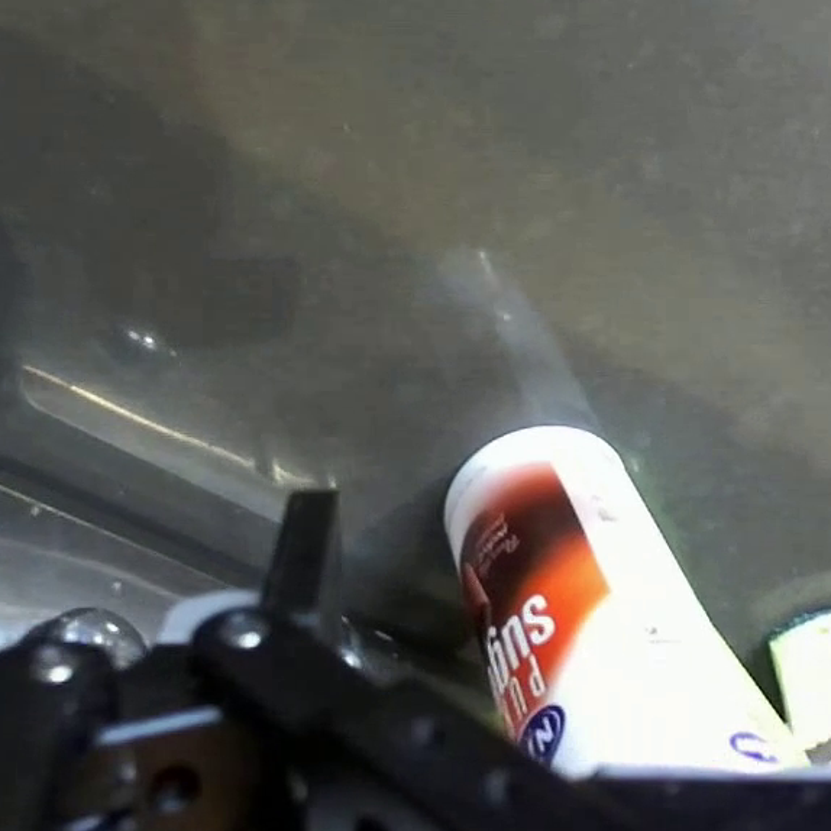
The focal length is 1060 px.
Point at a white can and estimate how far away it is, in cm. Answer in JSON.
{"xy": [624, 688], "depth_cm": 31.0}
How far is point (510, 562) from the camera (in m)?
0.37
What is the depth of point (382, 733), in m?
0.09
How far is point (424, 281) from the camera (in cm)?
38.4
